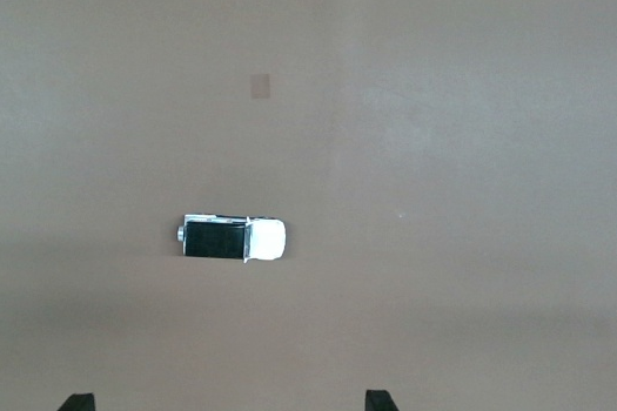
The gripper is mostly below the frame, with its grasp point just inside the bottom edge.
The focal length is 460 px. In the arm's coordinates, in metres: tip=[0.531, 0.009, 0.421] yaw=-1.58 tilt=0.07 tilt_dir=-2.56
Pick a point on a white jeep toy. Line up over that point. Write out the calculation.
White jeep toy: at (232, 240)
Going straight down, the gripper lands at: (241, 234)
Offset right in the image ≈ -0.012 m
Offset up in the image ≈ -0.007 m
Image right, in the arm's axes = (cos(yaw), sin(yaw)) = (cos(-1.58), sin(-1.58)) = (-0.009, -1.000)
Image up, in the arm's axes = (-sin(yaw), cos(yaw)) = (1.000, -0.009)
Move = offset right × image right + offset up × image up = -0.012 × (-0.009, -1.000) + (-0.007) × (1.000, -0.009) = (-0.007, 0.012) m
New position = tip + move = (0.531, 0.009) + (-0.007, 0.012) = (0.524, 0.021) m
Length of the move = √((-0.007)² + 0.012²) = 0.014 m
Lined up before the move (within 0.02 m)? 0.014 < 0.02, so yes
